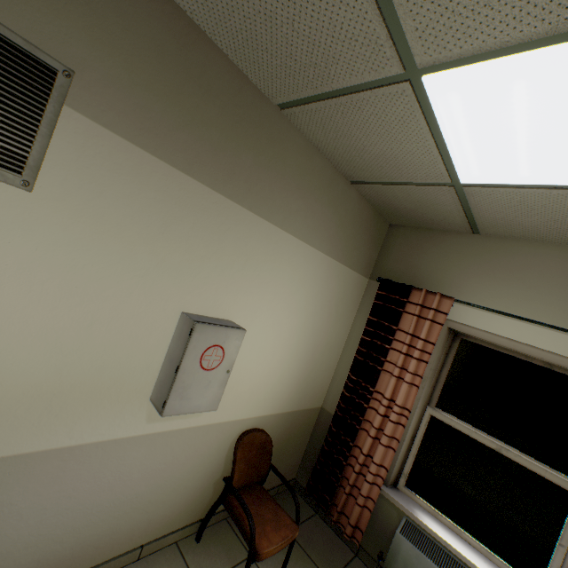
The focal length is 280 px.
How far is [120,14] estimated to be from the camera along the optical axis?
1.21 metres

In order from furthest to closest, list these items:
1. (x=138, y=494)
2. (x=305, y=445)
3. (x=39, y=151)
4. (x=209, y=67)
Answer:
(x=305, y=445) → (x=138, y=494) → (x=209, y=67) → (x=39, y=151)

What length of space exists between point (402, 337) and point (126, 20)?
297 centimetres

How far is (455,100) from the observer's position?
51.5 inches

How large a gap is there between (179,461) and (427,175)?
2735mm

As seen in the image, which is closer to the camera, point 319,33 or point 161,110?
point 319,33

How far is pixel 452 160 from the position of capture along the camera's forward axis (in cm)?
174

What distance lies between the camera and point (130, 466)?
1.82 m

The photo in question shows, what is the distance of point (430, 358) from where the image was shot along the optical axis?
107 inches

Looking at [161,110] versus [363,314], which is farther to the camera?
[363,314]

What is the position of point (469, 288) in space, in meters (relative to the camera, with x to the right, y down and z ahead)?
(1.74, 0.05, 2.67)

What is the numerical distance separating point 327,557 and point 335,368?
1697 mm

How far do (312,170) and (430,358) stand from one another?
6.72ft

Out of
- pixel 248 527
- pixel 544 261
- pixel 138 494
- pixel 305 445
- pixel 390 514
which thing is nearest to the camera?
pixel 138 494

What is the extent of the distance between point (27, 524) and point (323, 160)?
2.92m

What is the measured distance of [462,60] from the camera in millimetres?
1127

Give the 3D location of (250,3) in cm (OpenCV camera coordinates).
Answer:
(-14, -119, 121)

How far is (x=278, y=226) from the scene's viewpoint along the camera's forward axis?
215cm

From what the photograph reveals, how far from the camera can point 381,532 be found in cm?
267

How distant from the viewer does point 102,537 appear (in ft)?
5.95

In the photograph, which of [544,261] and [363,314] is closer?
[544,261]

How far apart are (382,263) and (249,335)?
186cm

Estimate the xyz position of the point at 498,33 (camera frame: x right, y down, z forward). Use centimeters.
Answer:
(74, -86, 98)
